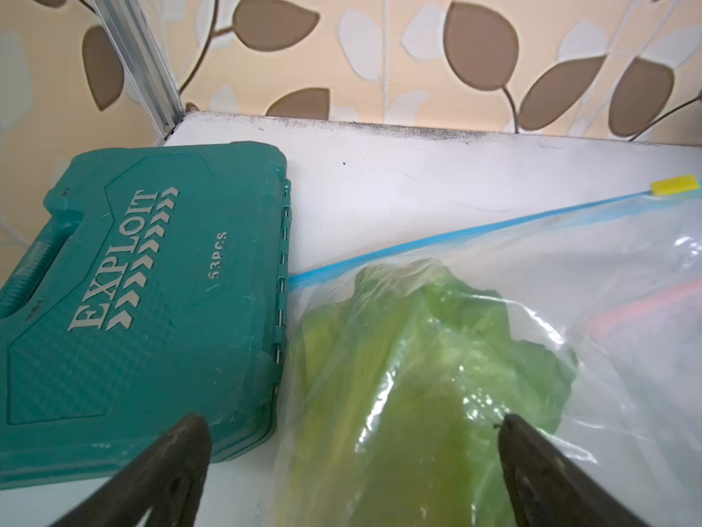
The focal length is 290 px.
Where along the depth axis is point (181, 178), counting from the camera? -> Point (181, 178) sits about 25.4cm away.
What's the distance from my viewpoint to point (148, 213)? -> Around 22.9cm.
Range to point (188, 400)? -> It's about 15.2cm away.
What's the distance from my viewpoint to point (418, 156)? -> Roughly 36.7cm.
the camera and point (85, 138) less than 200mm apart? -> No
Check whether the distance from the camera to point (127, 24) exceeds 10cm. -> Yes
